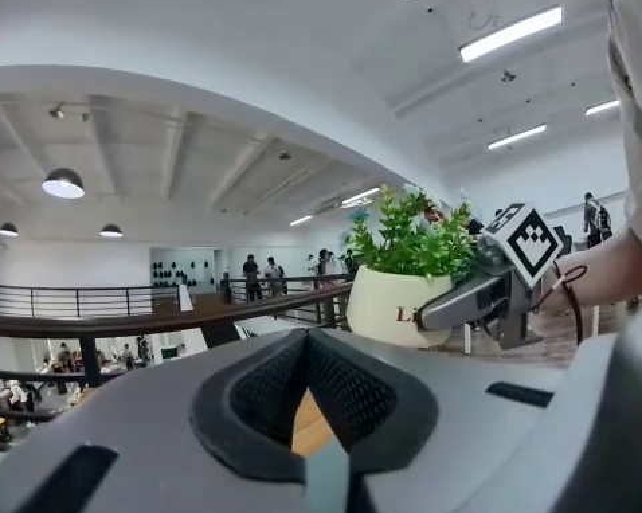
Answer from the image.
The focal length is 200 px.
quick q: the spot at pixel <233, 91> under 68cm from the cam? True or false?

False.

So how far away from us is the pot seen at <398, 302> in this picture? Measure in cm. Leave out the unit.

20

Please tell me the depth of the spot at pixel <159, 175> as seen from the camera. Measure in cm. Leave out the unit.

384

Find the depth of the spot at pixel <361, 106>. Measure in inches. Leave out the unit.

80

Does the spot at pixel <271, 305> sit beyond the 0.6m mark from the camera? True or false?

True.

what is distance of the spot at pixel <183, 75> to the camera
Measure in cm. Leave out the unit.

70

